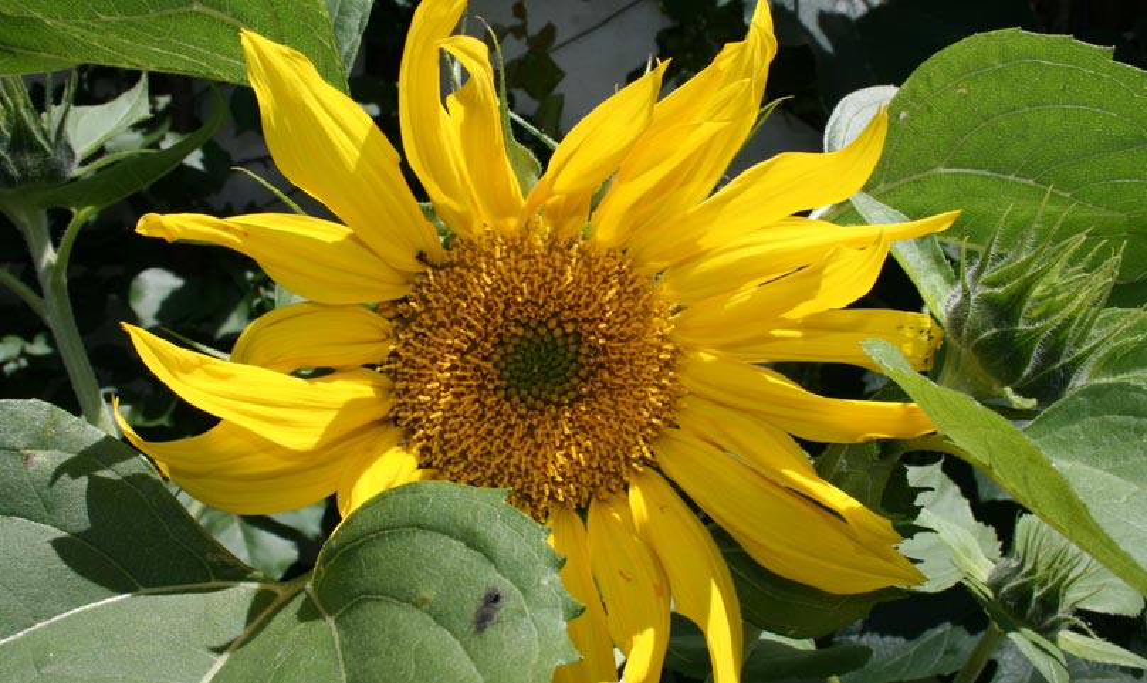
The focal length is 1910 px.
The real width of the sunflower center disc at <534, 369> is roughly 7.6 cm.
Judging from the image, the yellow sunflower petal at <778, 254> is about 7.6 cm long.
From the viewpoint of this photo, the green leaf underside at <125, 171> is 54.0 cm away.
